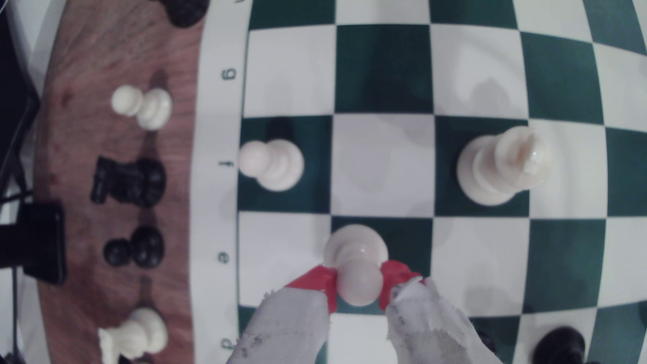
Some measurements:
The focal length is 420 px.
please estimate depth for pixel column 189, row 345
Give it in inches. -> 6.4 in
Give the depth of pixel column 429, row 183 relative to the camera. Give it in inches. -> 5.8 in
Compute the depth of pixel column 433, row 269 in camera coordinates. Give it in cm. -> 14.7 cm
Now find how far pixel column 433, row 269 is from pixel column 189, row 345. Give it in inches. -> 4.3 in
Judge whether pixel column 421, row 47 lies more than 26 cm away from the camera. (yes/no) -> No
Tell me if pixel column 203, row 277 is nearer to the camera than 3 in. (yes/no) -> No
